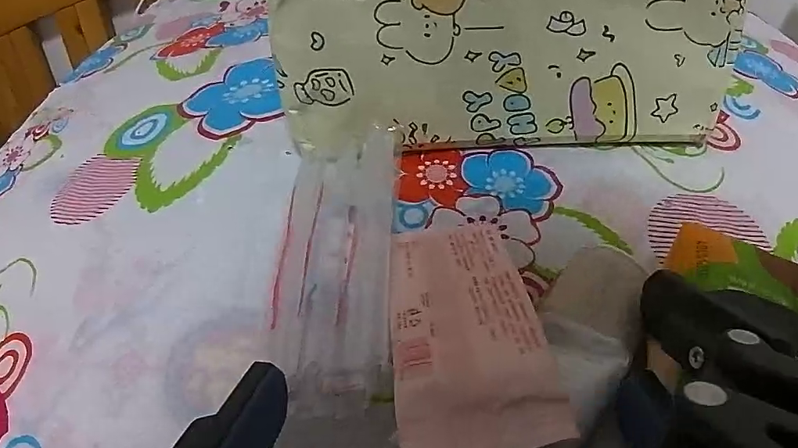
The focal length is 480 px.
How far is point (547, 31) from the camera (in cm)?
16.3
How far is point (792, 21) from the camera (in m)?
0.657
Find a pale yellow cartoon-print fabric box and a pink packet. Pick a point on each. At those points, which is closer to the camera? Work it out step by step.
Pale yellow cartoon-print fabric box: pixel (451, 19), depth: about 15.5 cm
Pink packet: pixel (476, 385), depth: about 10.3 cm
Comparison: 10.3 < 15.5
Closer: pink packet
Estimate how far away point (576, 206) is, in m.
0.180
